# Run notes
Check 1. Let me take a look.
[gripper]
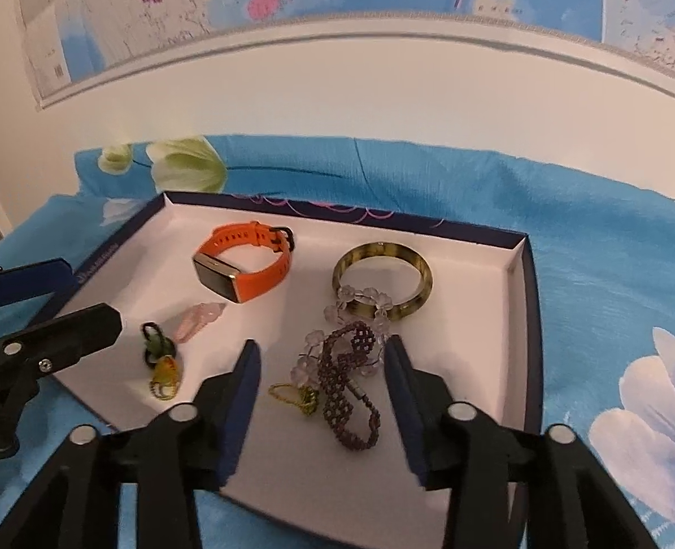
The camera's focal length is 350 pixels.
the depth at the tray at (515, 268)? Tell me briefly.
Maybe 20.2 centimetres.
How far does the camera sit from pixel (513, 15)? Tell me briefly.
17.7 centimetres.
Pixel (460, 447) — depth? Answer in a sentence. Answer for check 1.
It's roughly 7.1 centimetres from the lens.
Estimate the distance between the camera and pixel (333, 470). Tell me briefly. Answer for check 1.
Looks like 13.7 centimetres.
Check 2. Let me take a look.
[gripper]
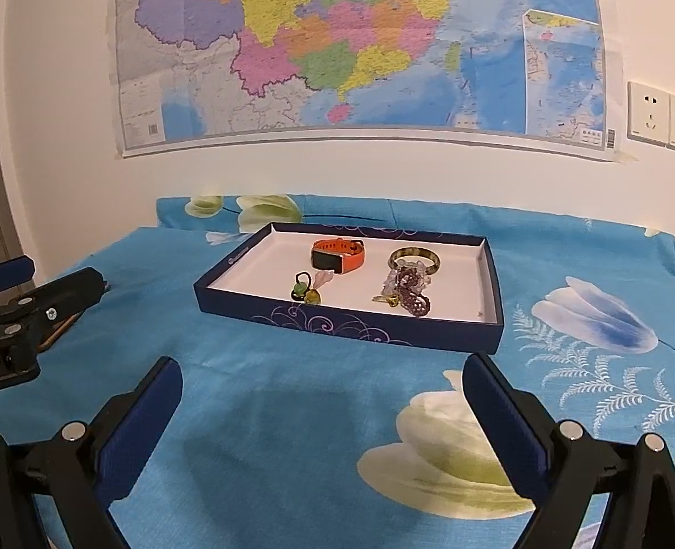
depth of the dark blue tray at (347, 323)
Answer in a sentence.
I'd say 29.8 centimetres.
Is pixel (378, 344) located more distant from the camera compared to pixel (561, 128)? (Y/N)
N
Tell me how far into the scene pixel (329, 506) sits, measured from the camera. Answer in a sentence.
It's about 16.7 centimetres away.
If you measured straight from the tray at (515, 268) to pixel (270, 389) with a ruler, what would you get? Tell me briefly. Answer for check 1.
Just about 16.5 centimetres.
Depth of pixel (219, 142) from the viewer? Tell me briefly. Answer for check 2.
About 56.2 centimetres from the camera.
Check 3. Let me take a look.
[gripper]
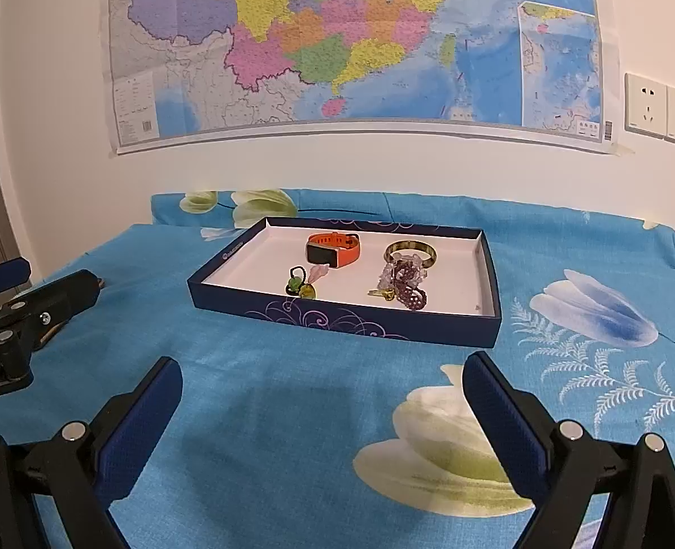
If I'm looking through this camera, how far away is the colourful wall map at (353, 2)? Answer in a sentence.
It's about 38.2 centimetres away.
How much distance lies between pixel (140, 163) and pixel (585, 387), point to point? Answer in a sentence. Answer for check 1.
That's roughly 48.9 centimetres.
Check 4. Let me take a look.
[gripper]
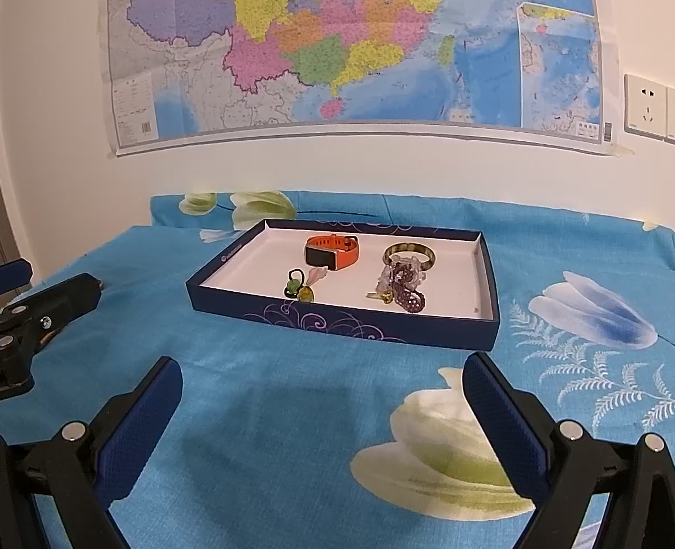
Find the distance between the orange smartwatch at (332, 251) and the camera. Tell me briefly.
Close to 39.2 centimetres.
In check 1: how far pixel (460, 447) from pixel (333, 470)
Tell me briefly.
approx 8.6 centimetres
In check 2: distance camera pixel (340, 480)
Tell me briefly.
Roughly 18.3 centimetres from the viewpoint.
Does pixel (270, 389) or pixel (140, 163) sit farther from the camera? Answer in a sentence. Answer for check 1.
That would be pixel (140, 163).
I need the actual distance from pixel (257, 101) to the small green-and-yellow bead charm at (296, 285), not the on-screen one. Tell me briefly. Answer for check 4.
Best guess: 33.3 centimetres.
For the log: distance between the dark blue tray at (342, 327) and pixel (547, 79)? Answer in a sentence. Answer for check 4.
It comes to 43.5 centimetres.
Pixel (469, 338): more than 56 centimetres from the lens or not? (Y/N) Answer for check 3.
N
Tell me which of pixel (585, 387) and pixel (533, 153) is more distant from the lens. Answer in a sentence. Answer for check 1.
That's pixel (533, 153).
